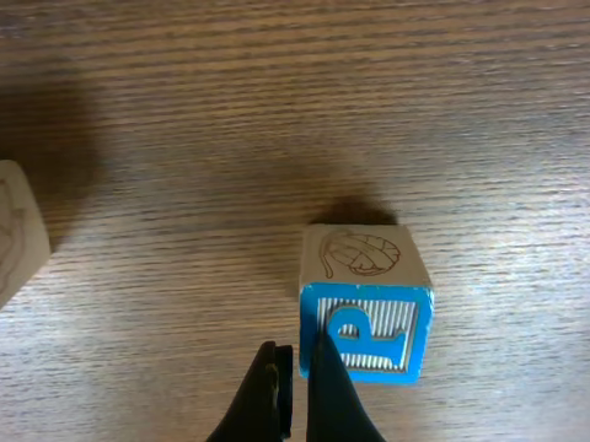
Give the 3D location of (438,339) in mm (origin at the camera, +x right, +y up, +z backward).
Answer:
(49, -41, -137)

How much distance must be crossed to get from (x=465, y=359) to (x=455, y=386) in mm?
13

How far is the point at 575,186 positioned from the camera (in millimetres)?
114

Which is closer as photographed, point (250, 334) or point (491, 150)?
point (491, 150)

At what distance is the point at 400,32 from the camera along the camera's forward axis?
9.5 centimetres

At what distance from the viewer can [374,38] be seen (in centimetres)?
9.5

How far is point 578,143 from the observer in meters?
0.108

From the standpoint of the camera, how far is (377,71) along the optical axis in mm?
98

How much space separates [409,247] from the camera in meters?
0.107

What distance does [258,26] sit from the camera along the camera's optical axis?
0.093 meters

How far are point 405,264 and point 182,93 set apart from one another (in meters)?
0.070

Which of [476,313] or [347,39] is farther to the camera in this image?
[476,313]

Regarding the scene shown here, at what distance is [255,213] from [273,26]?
1.90 inches

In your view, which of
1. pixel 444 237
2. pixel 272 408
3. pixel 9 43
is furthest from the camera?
pixel 444 237

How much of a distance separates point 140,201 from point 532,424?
16.9cm

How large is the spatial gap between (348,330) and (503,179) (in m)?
0.061

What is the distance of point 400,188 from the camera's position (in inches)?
4.41

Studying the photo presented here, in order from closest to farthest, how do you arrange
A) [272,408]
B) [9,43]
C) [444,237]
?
[272,408], [9,43], [444,237]

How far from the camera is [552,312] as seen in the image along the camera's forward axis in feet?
0.439

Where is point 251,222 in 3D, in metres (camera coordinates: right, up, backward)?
(-0.013, -0.001, -0.115)

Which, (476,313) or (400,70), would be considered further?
(476,313)

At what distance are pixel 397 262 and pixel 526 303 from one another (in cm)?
6.1

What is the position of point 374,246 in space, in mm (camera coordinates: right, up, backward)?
(21, -7, -107)
